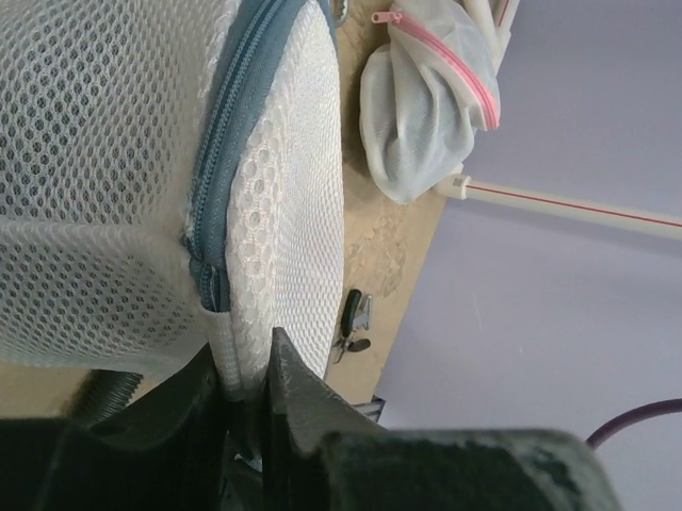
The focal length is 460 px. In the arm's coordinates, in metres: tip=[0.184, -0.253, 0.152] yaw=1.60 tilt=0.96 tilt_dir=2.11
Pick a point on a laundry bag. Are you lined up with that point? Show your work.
Laundry bag: pixel (62, 193)
Going straight down, the gripper lands at: (34, 234)
Error right in the image ≈ -0.039 m (measured in the arm's xy plane; from this camera angle, the point appears right of the landing spot)
Error up in the image ≈ 0.050 m
Image right, in the arm's axes = (cos(yaw), sin(yaw)) = (cos(1.60), sin(1.60)) = (-0.029, 1.000)
Image up, in the arm's axes = (-sin(yaw), cos(yaw)) = (-1.000, -0.029)
Move = error right × image right + error up × image up = -0.039 × (-0.029, 1.000) + 0.050 × (-1.000, -0.029) = (-0.049, -0.040) m
New position = tip + move = (0.184, -0.253) + (-0.049, -0.040) = (0.135, -0.293) m
Distance to move = √((-0.049)² + (-0.040)²) = 0.063 m
Lined up (within 0.02 m)? 0.063 ≥ 0.02, so no
